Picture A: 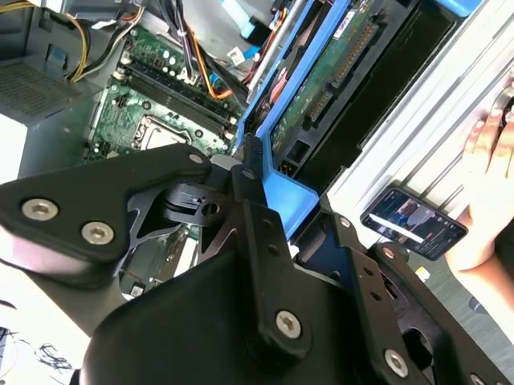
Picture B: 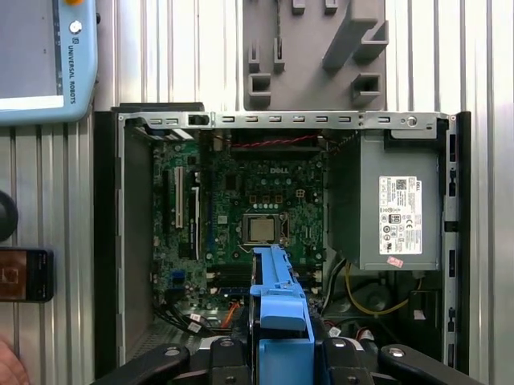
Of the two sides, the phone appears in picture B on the left.
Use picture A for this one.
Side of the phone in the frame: right.
